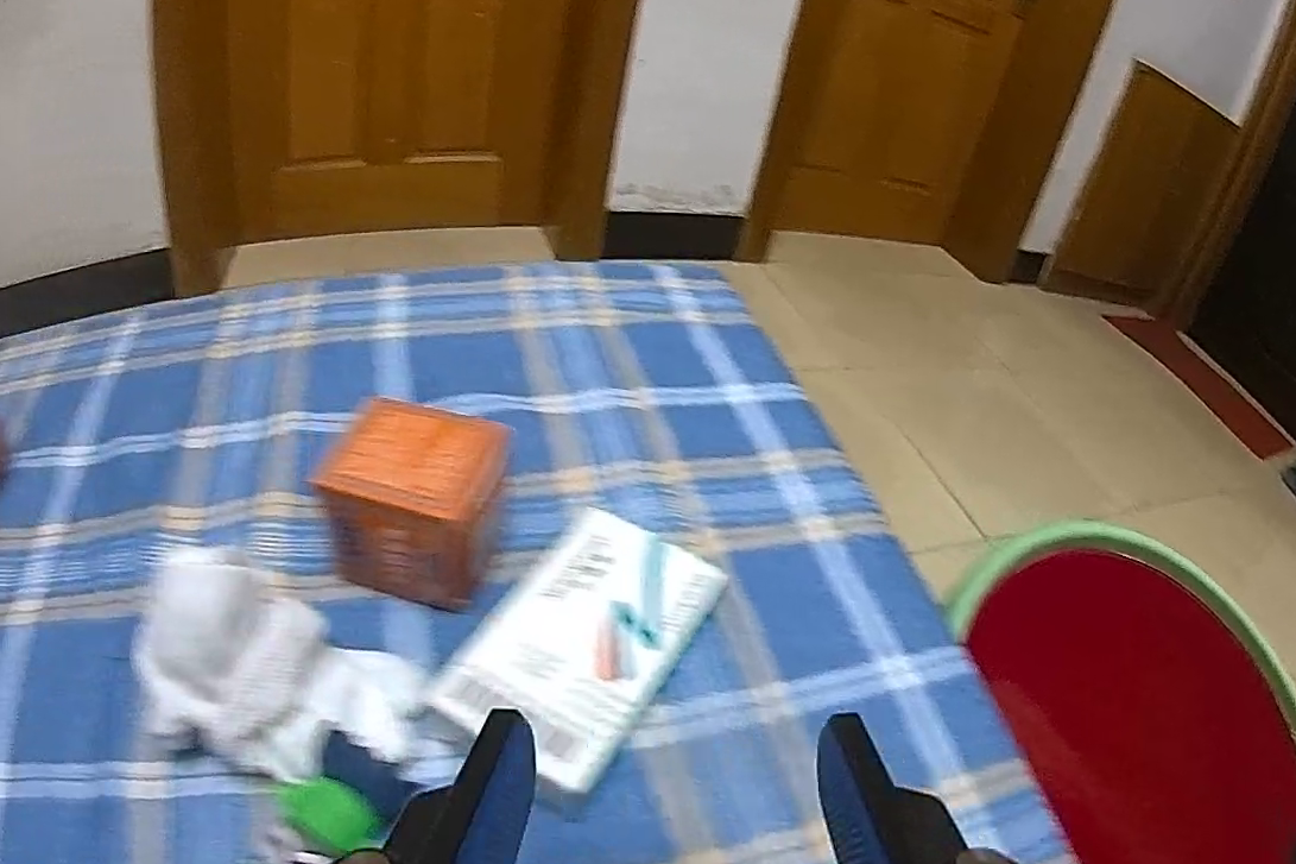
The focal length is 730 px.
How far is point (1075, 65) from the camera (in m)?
1.536
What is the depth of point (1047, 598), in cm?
35.0
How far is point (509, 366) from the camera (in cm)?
31.4
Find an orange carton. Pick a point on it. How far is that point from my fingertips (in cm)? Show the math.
Where the fingertips would meet: pixel (683, 732), depth ~ 13.1 cm
Orange carton: pixel (412, 481), depth ~ 19.8 cm
Forward = object depth - fingertip depth = 19.8 - 13.1 = 6.7 cm
Right of the fingertips ~ -7.8 cm
Down from the fingertips ~ -5.2 cm
Total distance = sqrt(forward**2 + right**2 + down**2) = sqrt(6.7**2 + (-7.8)**2 + (-5.2)**2) = 11.5 cm
